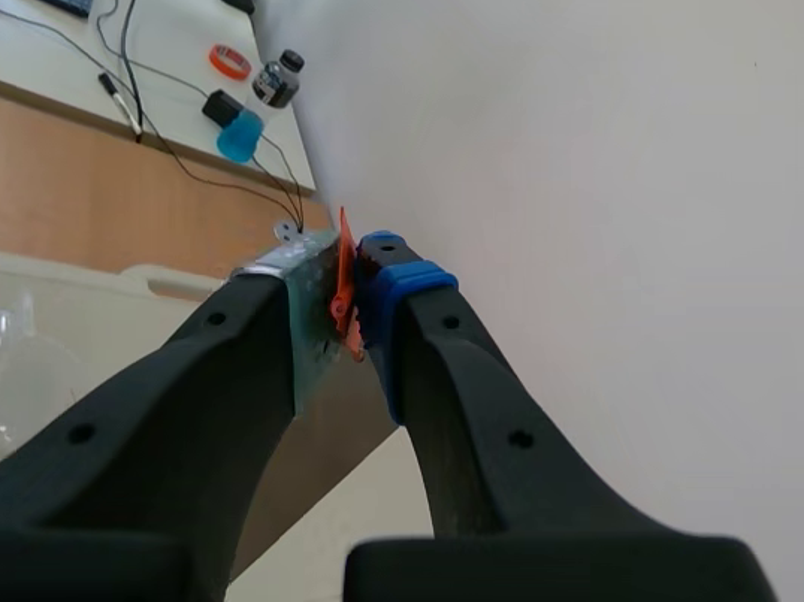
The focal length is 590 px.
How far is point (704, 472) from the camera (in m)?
0.56
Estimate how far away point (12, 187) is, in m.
0.72
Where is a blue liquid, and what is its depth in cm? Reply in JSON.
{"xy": [238, 139], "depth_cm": 103.5}
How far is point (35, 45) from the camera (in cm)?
90.6
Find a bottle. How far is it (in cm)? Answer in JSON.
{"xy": [277, 79], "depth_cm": 95.8}
